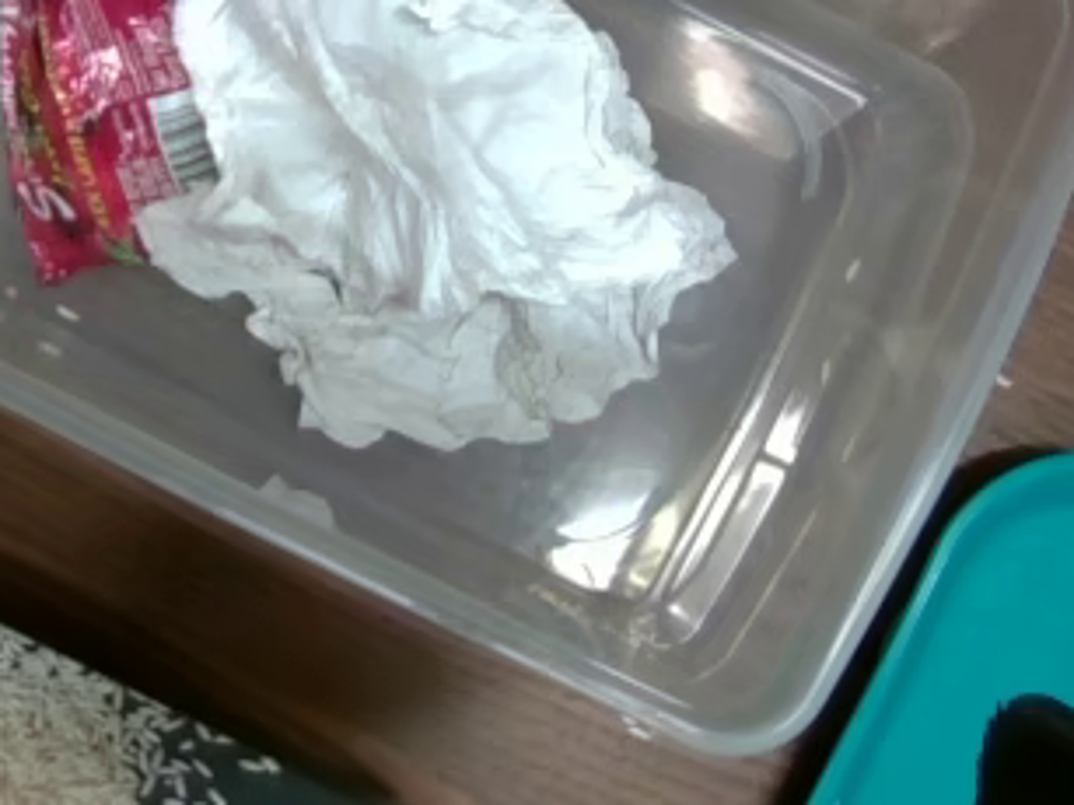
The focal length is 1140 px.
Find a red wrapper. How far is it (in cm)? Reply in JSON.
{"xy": [106, 131], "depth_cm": 29.6}
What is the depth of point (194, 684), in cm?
31.1
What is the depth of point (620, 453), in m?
0.316
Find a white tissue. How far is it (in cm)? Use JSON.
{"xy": [442, 218], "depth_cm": 28.7}
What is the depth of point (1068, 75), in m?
0.225
